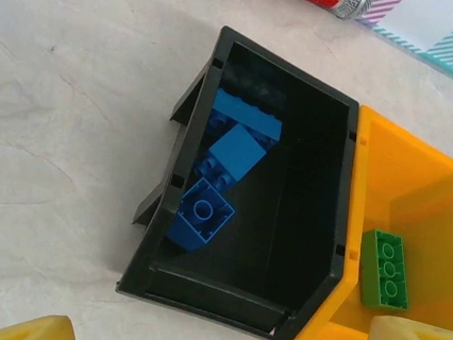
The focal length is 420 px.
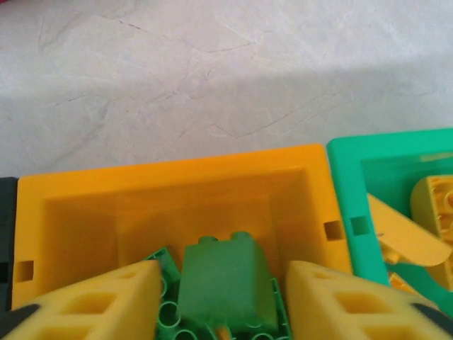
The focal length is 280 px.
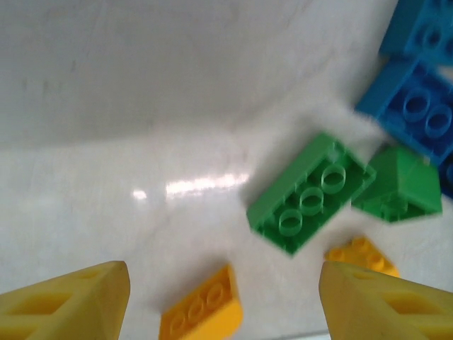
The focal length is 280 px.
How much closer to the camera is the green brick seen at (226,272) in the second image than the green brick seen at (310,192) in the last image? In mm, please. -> 24 millimetres
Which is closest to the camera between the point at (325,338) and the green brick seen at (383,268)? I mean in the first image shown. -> the point at (325,338)
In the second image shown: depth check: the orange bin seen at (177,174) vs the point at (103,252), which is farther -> the point at (103,252)
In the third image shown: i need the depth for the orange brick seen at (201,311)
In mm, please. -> 166 millimetres
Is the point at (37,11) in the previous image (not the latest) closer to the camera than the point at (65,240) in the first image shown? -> yes
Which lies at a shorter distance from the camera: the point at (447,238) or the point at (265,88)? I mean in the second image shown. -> the point at (447,238)
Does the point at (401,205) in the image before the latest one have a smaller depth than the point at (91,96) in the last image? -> no
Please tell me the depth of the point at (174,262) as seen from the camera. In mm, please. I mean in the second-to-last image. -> 149 millimetres
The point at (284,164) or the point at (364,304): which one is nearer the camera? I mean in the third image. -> the point at (364,304)
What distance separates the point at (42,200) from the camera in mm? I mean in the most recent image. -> 153 millimetres
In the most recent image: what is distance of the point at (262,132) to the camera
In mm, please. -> 151 millimetres
